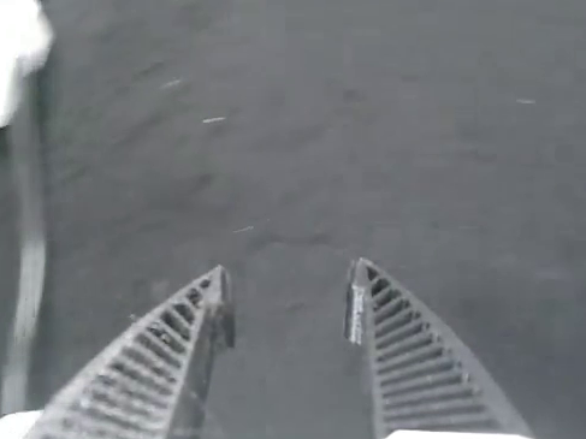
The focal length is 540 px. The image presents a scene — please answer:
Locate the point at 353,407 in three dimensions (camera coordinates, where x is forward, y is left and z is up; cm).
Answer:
(17.4, -1.9, -5.9)

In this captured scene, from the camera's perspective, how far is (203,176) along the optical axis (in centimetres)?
19.9

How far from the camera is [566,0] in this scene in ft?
0.746

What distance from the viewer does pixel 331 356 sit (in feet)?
0.588

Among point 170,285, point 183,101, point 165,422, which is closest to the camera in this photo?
point 165,422

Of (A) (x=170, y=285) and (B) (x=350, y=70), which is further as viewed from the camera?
(B) (x=350, y=70)

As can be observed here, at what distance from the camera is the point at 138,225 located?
0.192m

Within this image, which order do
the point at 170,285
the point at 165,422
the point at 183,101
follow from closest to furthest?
the point at 165,422
the point at 170,285
the point at 183,101

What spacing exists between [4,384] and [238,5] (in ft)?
0.542

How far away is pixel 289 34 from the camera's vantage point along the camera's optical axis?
0.220 m

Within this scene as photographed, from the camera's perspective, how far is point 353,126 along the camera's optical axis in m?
0.207

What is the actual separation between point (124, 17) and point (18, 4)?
0.130 ft

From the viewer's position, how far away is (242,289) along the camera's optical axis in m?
0.186

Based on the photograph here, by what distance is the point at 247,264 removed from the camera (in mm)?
188

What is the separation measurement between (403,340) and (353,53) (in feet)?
0.463

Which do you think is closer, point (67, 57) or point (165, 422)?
point (165, 422)

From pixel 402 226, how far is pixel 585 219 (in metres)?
0.064

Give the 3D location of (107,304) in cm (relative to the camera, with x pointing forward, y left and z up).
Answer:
(18.3, 6.2, -2.9)

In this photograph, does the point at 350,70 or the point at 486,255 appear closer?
the point at 486,255

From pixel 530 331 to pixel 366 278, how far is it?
0.278ft

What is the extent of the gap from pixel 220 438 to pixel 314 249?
0.068 m

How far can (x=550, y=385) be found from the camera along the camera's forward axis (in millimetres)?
178

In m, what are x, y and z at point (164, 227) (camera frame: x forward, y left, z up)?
(0.192, 0.046, -0.003)
